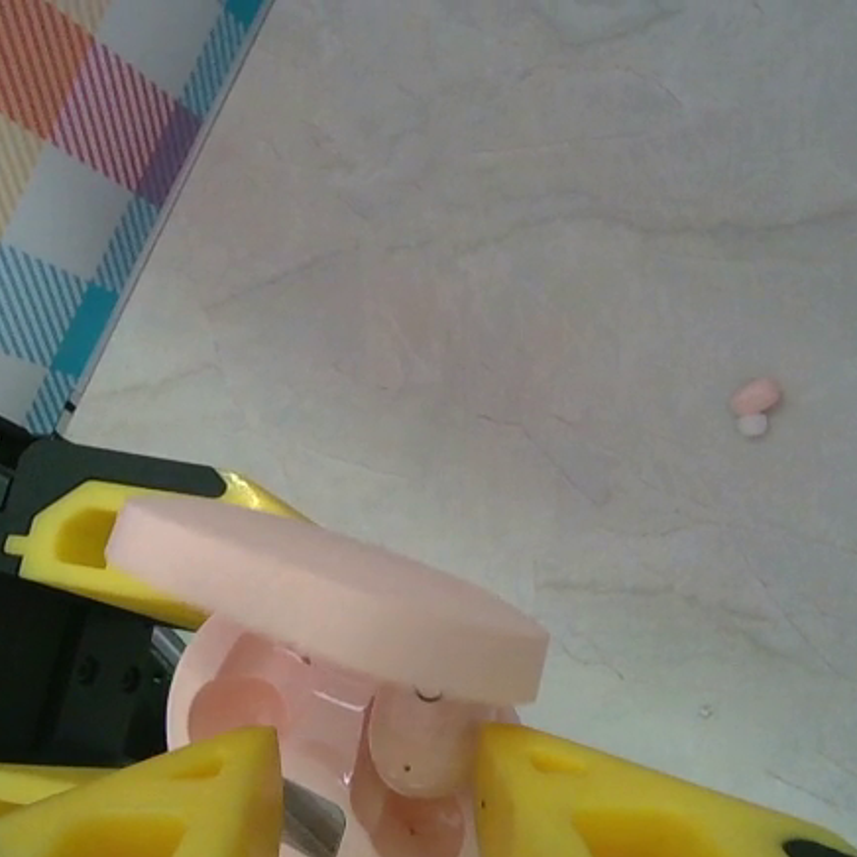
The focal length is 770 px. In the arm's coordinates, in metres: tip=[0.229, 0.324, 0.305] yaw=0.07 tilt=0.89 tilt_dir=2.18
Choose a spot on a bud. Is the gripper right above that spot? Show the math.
Bud: pixel (421, 743)
Spot straight below the gripper: (400, 761)
Gap right in the image ≈ 0.003 m
Gap up in the image ≈ 0.002 m
Image right, in the arm's axes = (cos(yaw), sin(yaw)) = (cos(0.07), sin(0.07)) = (0.998, 0.070)
Image up, in the arm's axes = (-sin(yaw), cos(yaw)) = (-0.070, 0.998)
Move = gap right × image right + gap up × image up = 0.003 × (0.998, 0.070) + 0.002 × (-0.070, 0.998) = (0.003, 0.002) m
New position = tip + move = (0.229, 0.324) + (0.003, 0.002) = (0.232, 0.326) m
Length of the move = √(0.003² + 0.002²) = 0.004 m
Lined up (within 0.02 m)? 0.004 < 0.02, so yes
